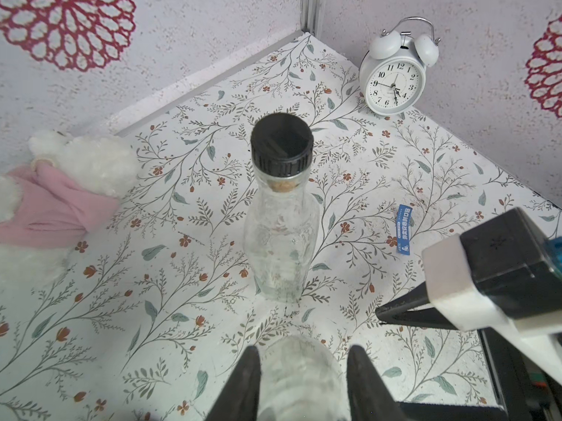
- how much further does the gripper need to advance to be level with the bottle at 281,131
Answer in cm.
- 5.5 centimeters forward.
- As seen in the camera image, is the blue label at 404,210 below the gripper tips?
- No.
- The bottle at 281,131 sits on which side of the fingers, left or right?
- Left for the bottle at 281,131.
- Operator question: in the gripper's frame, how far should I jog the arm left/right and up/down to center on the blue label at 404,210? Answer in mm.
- Move 153 millimeters to the right and 79 millimeters down.
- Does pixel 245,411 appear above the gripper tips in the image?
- No.
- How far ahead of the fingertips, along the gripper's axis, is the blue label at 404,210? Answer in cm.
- About 29.1 centimeters.
